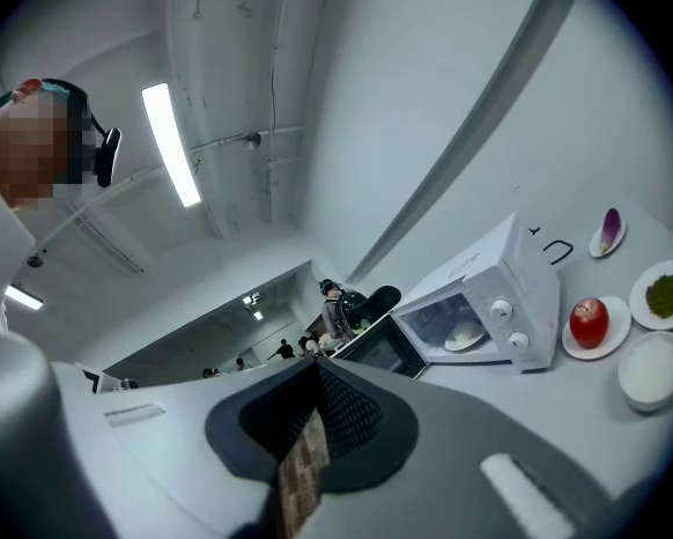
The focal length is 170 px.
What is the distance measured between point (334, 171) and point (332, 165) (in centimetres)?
7.0

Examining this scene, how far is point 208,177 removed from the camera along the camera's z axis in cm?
163.2

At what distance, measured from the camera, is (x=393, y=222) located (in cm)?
158.9

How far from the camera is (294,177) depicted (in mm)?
2430

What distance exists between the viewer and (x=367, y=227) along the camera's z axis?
186.6 cm

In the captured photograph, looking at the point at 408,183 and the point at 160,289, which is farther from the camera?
the point at 160,289

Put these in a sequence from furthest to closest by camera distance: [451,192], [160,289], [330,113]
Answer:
1. [160,289]
2. [330,113]
3. [451,192]

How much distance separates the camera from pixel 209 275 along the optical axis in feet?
7.46

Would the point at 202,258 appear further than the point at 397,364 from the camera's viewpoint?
Yes

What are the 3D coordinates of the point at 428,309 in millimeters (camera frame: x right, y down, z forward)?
(374, 160, 661)

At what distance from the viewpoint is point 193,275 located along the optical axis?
2184 millimetres

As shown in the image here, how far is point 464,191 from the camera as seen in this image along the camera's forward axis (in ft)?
3.52

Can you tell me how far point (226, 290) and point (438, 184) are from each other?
2.83 meters

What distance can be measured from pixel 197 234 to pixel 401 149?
10.020 ft

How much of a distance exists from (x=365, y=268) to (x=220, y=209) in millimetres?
2245

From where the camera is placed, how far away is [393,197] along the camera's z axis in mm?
1435

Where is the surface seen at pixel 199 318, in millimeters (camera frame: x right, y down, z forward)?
(-1945, 704, 2020)

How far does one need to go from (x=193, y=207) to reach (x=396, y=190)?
8.536ft

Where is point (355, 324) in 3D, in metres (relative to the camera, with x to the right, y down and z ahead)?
(0.170, 0.480, 1.489)

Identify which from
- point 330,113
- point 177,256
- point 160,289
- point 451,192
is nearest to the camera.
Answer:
point 451,192

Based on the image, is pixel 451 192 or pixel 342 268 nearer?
pixel 451 192

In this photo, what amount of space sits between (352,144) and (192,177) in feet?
5.05

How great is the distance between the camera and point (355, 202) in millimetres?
1813
